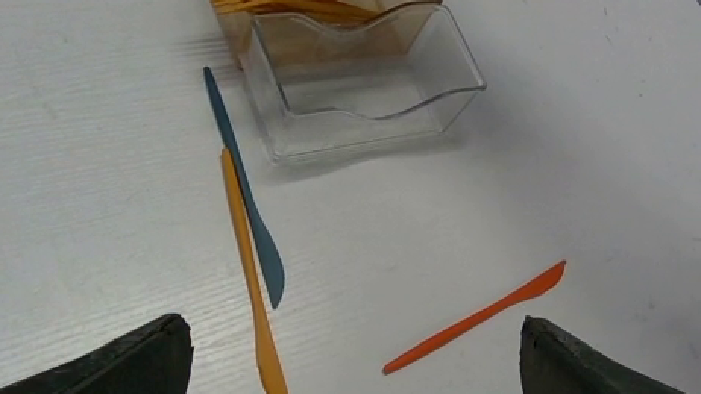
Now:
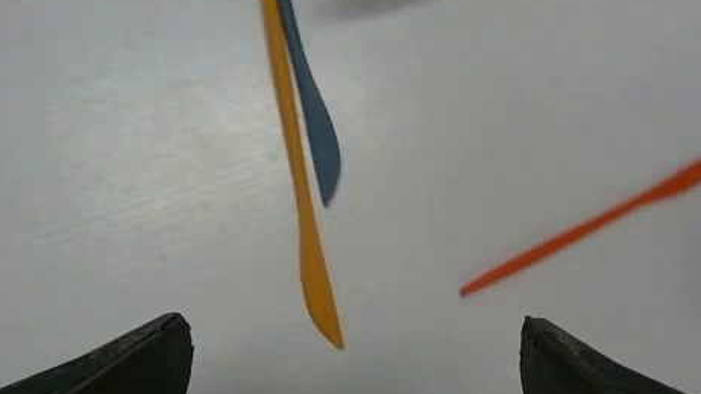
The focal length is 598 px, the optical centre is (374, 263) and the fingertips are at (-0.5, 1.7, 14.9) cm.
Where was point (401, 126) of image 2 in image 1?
[326, 251]
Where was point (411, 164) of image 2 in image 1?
[337, 277]
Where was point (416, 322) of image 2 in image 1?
out of view
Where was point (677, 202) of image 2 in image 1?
[536, 301]
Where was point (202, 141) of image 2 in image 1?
[179, 263]
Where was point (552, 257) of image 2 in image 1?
[451, 342]
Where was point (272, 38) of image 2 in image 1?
[230, 190]
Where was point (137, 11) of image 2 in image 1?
[134, 176]
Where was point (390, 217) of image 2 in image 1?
[324, 315]
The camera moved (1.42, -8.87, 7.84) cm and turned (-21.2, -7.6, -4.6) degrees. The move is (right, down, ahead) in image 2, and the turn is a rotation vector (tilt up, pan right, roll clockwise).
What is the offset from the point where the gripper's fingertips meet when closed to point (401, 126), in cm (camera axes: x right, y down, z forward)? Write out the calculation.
In image 1: (326, 251)
Lens distortion: small
With the camera's turn undone = (326, 251) rotated by (21.2, 7.6, 4.6) degrees = (416, 16)
Shift in y = 16 − 126 = -110 px
Pixels from centre = 16 − 263 = -247 px
Depth = (focal length × move down − pixels from centre × move ahead) ÷ shift = (598 × (-8.87) − (-247) × 7.84) ÷ (-110) = (-5304.26 − (-1936.48)) ÷ (-110) = -3367.78 ÷ (-110) = 30.6 cm
Right of the camera = (x − centre x) × depth ÷ focal length = (401 − 374) × 30.6 ÷ 598 = 1.4 cm
Down from the camera = (y − centre y) × depth ÷ focal length = (126 − 263) × 30.6 ÷ 598 = -7.0 cm
From the fingertips = (right, down, depth) − fingertips = (1.4, -7.0, 30.6) − (-0.5, 1.7, 14.9) = (1.9, -8.7, 15.7) cm
Between the fingers? no
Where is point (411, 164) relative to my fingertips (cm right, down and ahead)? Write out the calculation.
In image 1: (337, 277)
Lens distortion: small
With the camera's turn undone = (337, 277) rotated by (21.2, 7.6, 4.6) degrees = (426, 47)
Shift in y = 47 − 164 = -117 px
Pixels from centre = 47 − 263 = -216 px
Depth = (focal length × move down − pixels from centre × move ahead) ÷ shift = (598 × (-8.87) − (-216) × 7.84) ÷ (-117) = (-5304.26 − (-1693.44)) ÷ (-117) = -3610.82 ÷ (-117) = 30.9 cm
Right of the camera = (x − centre x) × depth ÷ focal length = (411 − 374) × 30.9 ÷ 598 = 1.9 cm
Down from the camera = (y − centre y) × depth ÷ focal length = (164 − 263) × 30.9 ÷ 598 = -5.1 cm
From the fingertips = (right, down, depth) − fingertips = (1.9, -5.1, 30.9) − (-0.5, 1.7, 14.9) = (2.4, -6.8, 16.0) cm
Between the fingers? no
